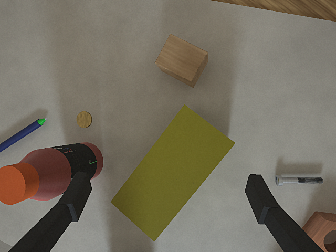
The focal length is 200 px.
- line length the nut at 321,229 to the pen at 22,134: 346 mm
- viewer distance to the block at 171,172: 173 mm
- the coin at 84,119 distance to camera: 251 mm
- farther from camera (the bottle at 48,172 vs pixel 36,107): pixel 36,107
